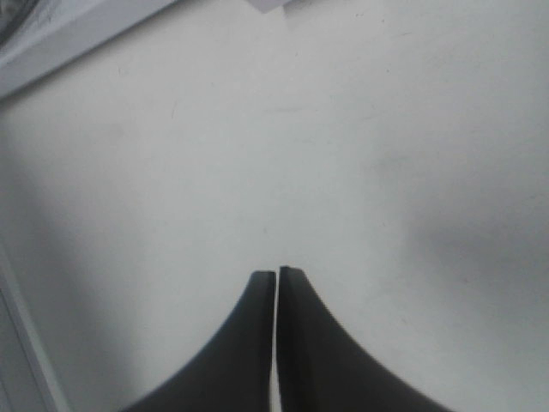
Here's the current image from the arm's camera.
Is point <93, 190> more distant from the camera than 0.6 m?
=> nope
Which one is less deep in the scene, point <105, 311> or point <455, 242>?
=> point <455, 242>
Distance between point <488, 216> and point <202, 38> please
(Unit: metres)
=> 0.185
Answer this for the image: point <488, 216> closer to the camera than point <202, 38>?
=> yep
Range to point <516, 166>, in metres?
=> 0.175
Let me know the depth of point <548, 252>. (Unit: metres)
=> 0.168
